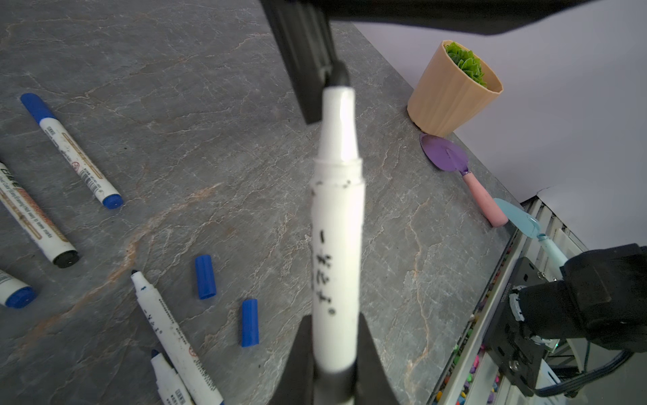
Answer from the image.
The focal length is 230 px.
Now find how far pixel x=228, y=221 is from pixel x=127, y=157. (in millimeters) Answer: I'd say 118 millimeters.
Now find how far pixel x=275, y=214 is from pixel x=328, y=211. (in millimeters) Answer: I'd say 220 millimeters.
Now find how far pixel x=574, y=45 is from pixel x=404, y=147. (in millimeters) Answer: I'd say 333 millimeters.
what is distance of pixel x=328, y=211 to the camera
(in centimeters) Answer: Depth: 5.1 centimeters.
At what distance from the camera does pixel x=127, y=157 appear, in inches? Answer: 9.1 inches or so.
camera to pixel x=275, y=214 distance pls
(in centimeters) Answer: 26.2 centimeters, roughly.
